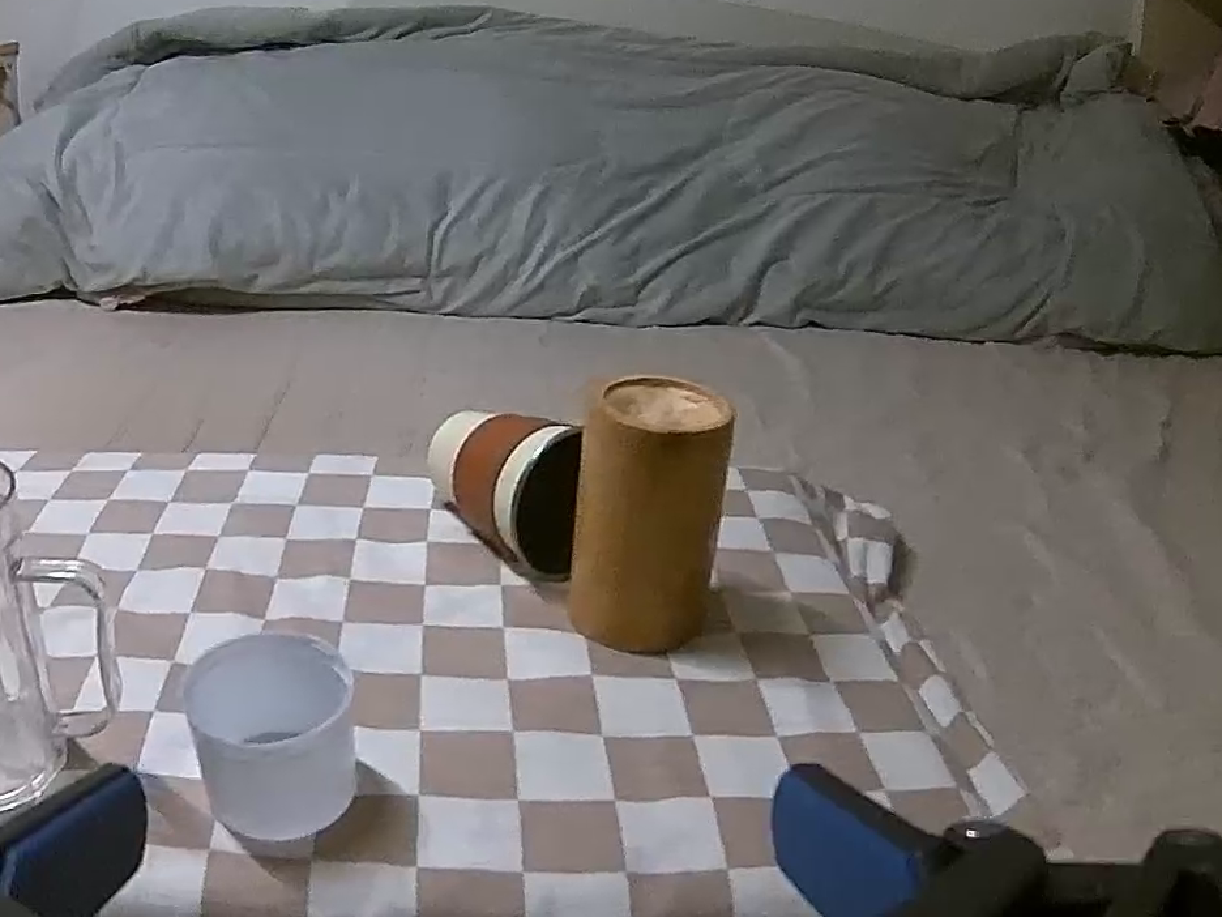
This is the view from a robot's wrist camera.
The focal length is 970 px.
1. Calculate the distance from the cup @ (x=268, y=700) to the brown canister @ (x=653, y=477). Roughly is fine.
The distance is about 19cm.
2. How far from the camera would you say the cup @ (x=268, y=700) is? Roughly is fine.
38cm.
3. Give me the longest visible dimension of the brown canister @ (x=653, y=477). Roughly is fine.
About 13cm.
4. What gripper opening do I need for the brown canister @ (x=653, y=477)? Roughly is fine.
Around 7cm, I'd say.
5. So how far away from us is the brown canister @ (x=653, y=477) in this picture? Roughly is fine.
42cm from the camera.
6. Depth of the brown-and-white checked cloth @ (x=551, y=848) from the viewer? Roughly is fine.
I'd say 36cm.
